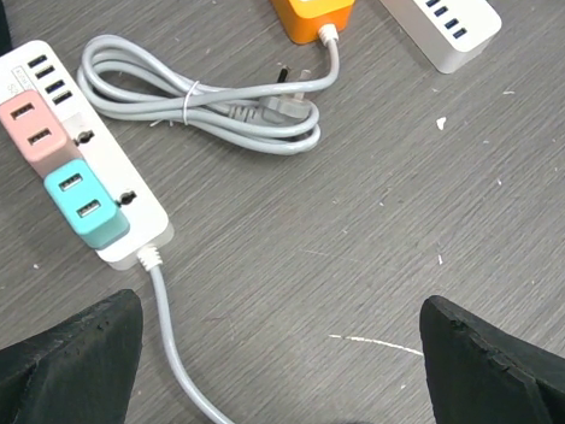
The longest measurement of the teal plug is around 5.1 centimetres.
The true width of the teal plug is 2.6 centimetres.
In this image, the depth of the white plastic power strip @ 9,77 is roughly 33.4 centimetres.
